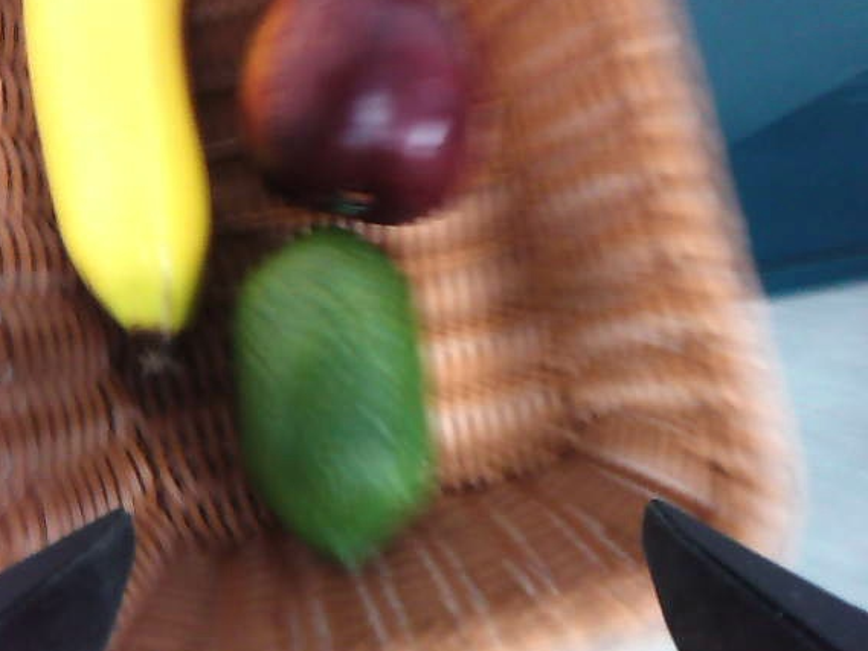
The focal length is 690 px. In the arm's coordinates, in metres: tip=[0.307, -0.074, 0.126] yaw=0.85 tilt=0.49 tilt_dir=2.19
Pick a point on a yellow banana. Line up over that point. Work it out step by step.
Yellow banana: pixel (121, 145)
Spot straight below the gripper: (375, 503)
Offset right in the picture ≈ -0.062 m
Offset up in the picture ≈ 0.088 m
Picture right, in the arm's axes = (cos(yaw), sin(yaw)) = (cos(0.85), sin(0.85)) = (0.660, 0.751)
Picture up, in the arm's axes = (-sin(yaw), cos(yaw)) = (-0.751, 0.660)
Move = offset right * picture right + offset up * picture up = -0.062 * (0.660, 0.751) + 0.088 * (-0.751, 0.660) = (-0.107, 0.012) m
New position = tip + move = (0.307, -0.074) + (-0.107, 0.012) = (0.200, -0.062) m
Distance to move = sqrt((-0.107)^2 + 0.012^2) = 0.108 m
Lined up before the move (within 0.02 m)? 0.108 >= 0.02, so no
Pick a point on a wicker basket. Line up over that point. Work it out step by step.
Wicker basket: pixel (578, 298)
Spot straight below the gripper: (375, 503)
Offset right in the picture ≈ 0.064 m
Offset up in the picture ≈ 0.056 m
Picture right, in the arm's axes = (cos(yaw), sin(yaw)) = (cos(0.85), sin(0.85)) = (0.660, 0.751)
Picture up, in the arm's axes = (-sin(yaw), cos(yaw)) = (-0.751, 0.660)
Move = offset right * picture right + offset up * picture up = 0.064 * (0.660, 0.751) + 0.056 * (-0.751, 0.660) = (0.000, 0.085) m
New position = tip + move = (0.307, -0.074) + (0.000, 0.085) = (0.307, 0.011) m
Distance to move = sqrt(0.000^2 + 0.085^2) = 0.085 m
Lined up before the move (within 0.02 m)? 0.085 >= 0.02, so no
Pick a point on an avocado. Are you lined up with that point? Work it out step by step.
Avocado: pixel (333, 394)
Spot straight below the gripper: (375, 503)
Offset right in the picture ≈ -0.010 m
Offset up in the picture ≈ 0.025 m
Picture right, in the arm's axes = (cos(yaw), sin(yaw)) = (cos(0.85), sin(0.85)) = (0.660, 0.751)
Picture up, in the arm's axes = (-sin(yaw), cos(yaw)) = (-0.751, 0.660)
Move = offset right * picture right + offset up * picture up = -0.010 * (0.660, 0.751) + 0.025 * (-0.751, 0.660) = (-0.025, 0.009) m
New position = tip + move = (0.307, -0.074) + (-0.025, 0.009) = (0.282, -0.065) m
Distance to move = sqrt((-0.025)^2 + 0.009^2) = 0.027 m
Lined up (within 0.02 m)? 0.027 >= 0.02, so no
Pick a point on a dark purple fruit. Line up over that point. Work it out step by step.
Dark purple fruit: pixel (357, 98)
Spot straight below the gripper: (375, 503)
Offset right in the picture ≈ -0.005 m
Offset up in the picture ≈ 0.095 m
Picture right, in the arm's axes = (cos(yaw), sin(yaw)) = (cos(0.85), sin(0.85)) = (0.660, 0.751)
Picture up, in the arm's axes = (-sin(yaw), cos(yaw)) = (-0.751, 0.660)
Move = offset right * picture right + offset up * picture up = -0.005 * (0.660, 0.751) + 0.095 * (-0.751, 0.660) = (-0.075, 0.059) m
New position = tip + move = (0.307, -0.074) + (-0.075, 0.059) = (0.232, -0.015) m
Distance to move = sqrt((-0.075)^2 + 0.059^2) = 0.095 m
Lined up before the move (within 0.02 m)? 0.095 >= 0.02, so no
